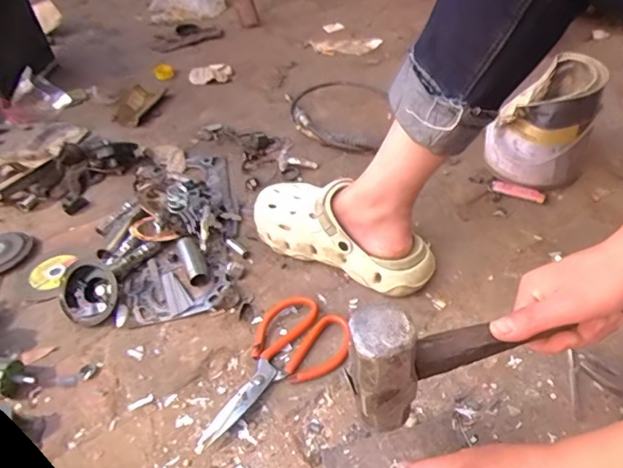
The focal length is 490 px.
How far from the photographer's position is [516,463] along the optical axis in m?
0.333

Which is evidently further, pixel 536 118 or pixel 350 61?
pixel 350 61

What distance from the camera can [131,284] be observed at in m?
0.649

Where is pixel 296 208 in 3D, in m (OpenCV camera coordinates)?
(-0.019, -0.034, 0.651)

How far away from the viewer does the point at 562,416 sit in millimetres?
482

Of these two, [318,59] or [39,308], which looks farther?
[318,59]

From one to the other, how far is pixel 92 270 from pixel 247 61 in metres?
0.673

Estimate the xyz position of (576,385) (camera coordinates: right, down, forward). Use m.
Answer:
(0.281, 0.161, 0.500)

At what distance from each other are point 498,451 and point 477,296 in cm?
28.2

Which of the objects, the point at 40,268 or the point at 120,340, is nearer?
the point at 120,340

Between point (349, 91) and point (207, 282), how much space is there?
0.533m

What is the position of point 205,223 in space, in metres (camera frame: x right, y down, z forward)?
(-0.143, -0.015, 0.682)

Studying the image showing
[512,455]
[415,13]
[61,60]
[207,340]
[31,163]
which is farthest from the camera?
[415,13]

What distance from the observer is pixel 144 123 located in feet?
3.048

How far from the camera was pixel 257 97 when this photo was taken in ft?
3.346

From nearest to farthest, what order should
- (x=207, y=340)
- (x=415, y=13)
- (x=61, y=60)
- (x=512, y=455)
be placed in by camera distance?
(x=512, y=455) < (x=207, y=340) < (x=61, y=60) < (x=415, y=13)

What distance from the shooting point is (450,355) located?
1.100 feet

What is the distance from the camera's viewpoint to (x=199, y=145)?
87.1cm

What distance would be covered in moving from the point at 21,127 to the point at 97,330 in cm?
47.2

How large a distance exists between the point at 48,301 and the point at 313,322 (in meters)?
0.336

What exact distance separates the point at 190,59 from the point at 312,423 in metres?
0.878

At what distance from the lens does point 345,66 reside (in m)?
1.101

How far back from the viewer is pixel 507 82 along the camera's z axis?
18.56 inches
